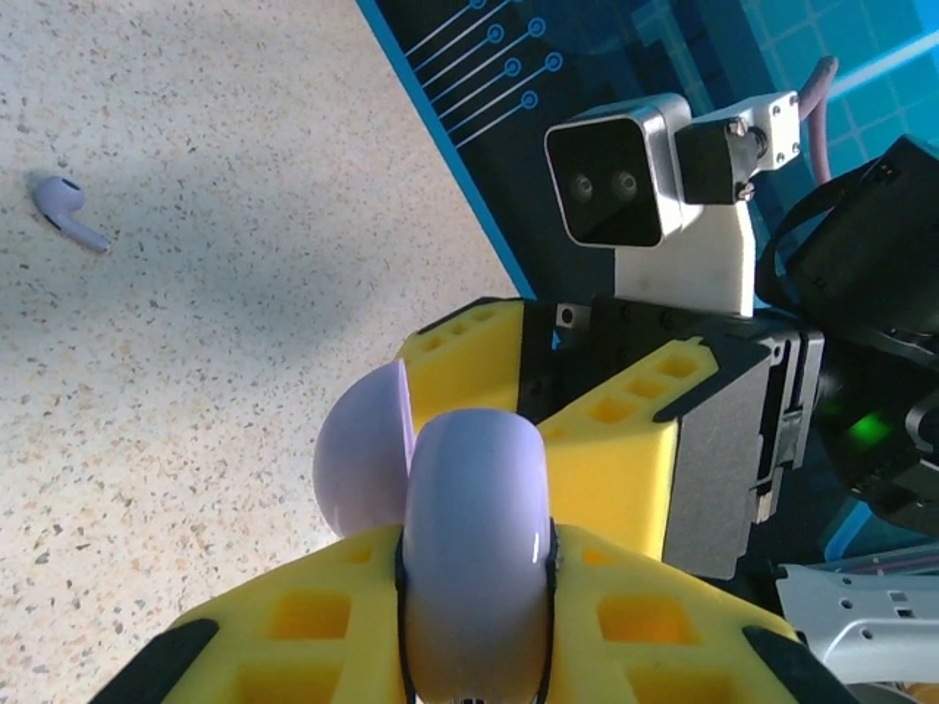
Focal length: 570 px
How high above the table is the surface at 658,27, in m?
roughly 0.228m
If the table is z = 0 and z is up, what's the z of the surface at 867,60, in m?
roughly 0.364m
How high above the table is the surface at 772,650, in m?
roughly 0.209m
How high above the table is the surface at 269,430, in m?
roughly 0.000m
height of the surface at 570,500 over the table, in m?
roughly 0.170m
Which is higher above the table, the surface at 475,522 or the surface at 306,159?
the surface at 475,522
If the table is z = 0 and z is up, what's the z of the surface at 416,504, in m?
roughly 0.174m
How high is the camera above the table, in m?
roughly 0.222m
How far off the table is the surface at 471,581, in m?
roughly 0.180m
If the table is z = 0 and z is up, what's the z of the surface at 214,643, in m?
roughly 0.161m
